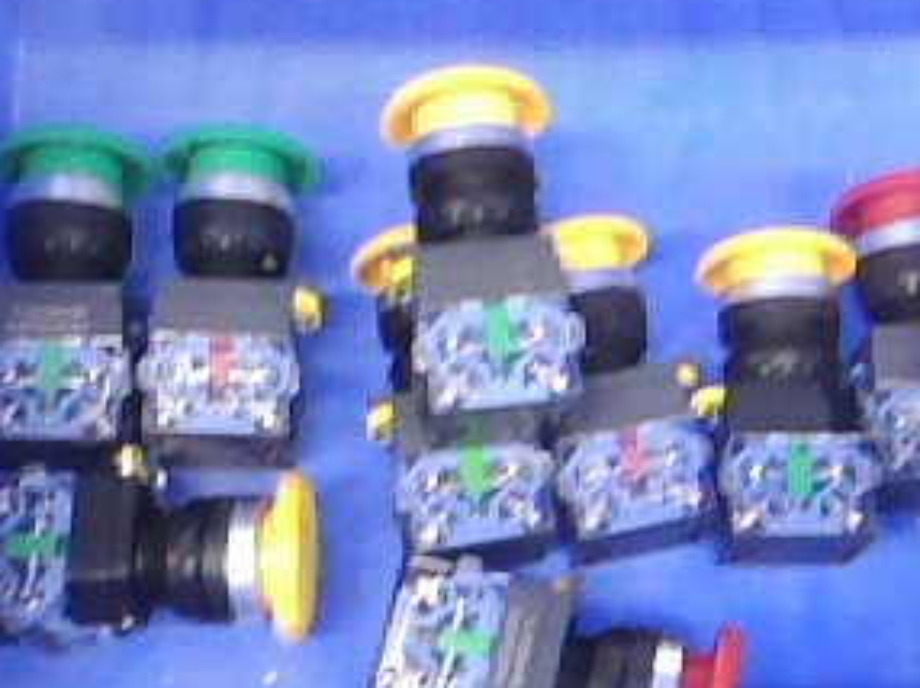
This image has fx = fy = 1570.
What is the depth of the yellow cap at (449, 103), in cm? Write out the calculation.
Actual span ≈ 3.6 cm
Edges: (385, 110), (545, 94)
Span in the image = √((545 − 385)² + (110 − 94)²) = 161 px
Distance from the camera = focal length × actual span ÷ span in the image = 1570 × 3.6 ÷ 161 = 35.1 cm
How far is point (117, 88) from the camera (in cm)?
41.3
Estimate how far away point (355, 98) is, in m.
0.42
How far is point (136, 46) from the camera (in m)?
0.42
